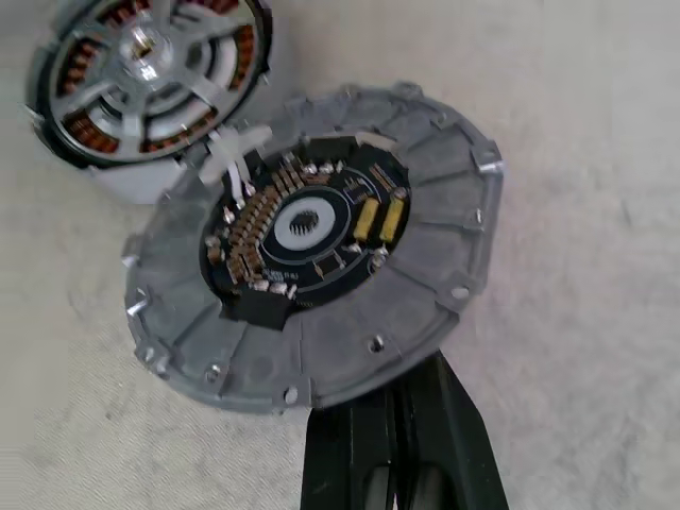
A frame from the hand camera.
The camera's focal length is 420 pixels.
Operator: Compare the surface at 563,278 with the lid at 426,265: which one is closer to the camera?
Robot: The lid at 426,265
Operator: Depth to the surface at 390,481, please. Report lengths in millimeters.
Robot: 60mm
Operator: How far does the surface at 91,370 lie from the point of view of this shot, in millimeters?
Robot: 141mm
Operator: Please estimate how far the surface at 563,278 lies from the lid at 426,265. Report lengths in millimeters.
Robot: 64mm
Operator: which is nearer, the surface at 589,344 or the surface at 173,77
Robot: The surface at 589,344
Operator: From where this photo was taken, how far away is the surface at 177,481, in millimeters?
Robot: 123mm
Operator: From the surface at 589,344, how far is the surface at 91,370, in millimeters?
Robot: 153mm
